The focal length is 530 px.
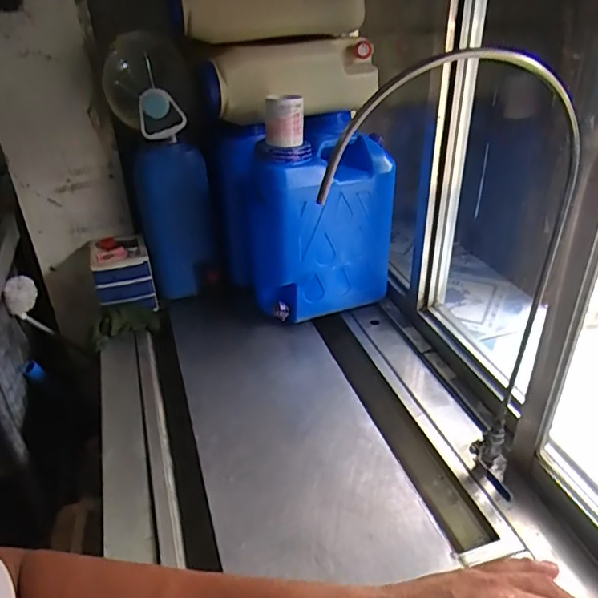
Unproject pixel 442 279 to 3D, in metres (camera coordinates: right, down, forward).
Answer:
(0.326, -0.045, 1.211)

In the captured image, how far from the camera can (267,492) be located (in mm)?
875

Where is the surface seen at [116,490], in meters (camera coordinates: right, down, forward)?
(-0.301, 0.316, 0.878)

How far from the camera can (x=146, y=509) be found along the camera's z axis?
86.9 cm

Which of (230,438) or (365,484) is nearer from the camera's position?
(365,484)

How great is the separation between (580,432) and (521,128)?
0.731m

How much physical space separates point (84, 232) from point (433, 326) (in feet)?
2.863

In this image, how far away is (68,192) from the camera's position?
1272mm

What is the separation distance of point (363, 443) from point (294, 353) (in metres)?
0.298

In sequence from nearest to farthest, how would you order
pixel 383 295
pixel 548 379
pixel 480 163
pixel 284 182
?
pixel 548 379
pixel 284 182
pixel 383 295
pixel 480 163

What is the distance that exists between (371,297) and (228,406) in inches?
18.57

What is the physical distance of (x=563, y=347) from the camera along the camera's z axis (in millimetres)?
770

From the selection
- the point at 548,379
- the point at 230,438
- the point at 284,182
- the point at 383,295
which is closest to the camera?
the point at 548,379

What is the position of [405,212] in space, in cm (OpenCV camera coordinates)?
(31.4, -25.7, 156.9)

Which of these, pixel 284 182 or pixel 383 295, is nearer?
pixel 284 182

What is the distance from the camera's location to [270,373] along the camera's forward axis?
1127 mm

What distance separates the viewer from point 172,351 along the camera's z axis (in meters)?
1.183

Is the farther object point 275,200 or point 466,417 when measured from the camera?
point 275,200

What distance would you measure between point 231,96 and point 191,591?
104.0 cm

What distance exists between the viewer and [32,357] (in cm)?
127.0

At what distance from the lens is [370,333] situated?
125.2cm

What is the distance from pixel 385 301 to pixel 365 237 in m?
0.212

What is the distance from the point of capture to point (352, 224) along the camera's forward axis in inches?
46.18
